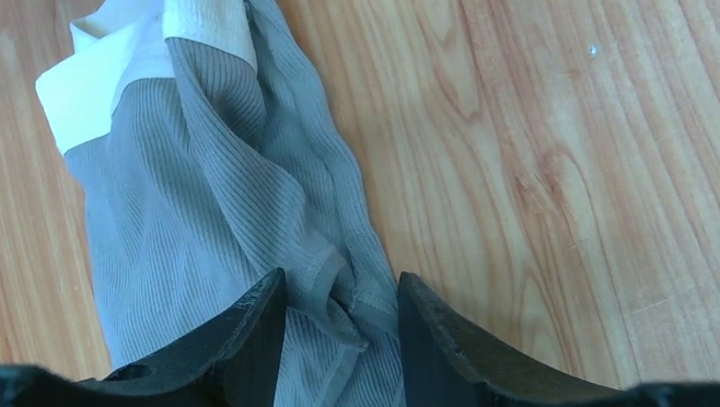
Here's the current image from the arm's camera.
Which of the two, the spot at pixel (410, 153) or the spot at pixel (210, 361), is further from the camera?
The spot at pixel (410, 153) lies farther out.

What's the distance to the spot at pixel (391, 212) from the camera position (millimeters)?
I'd say 154mm.

What is the depth value of the spot at pixel (335, 190) (millimeters)?
I'd say 154mm.

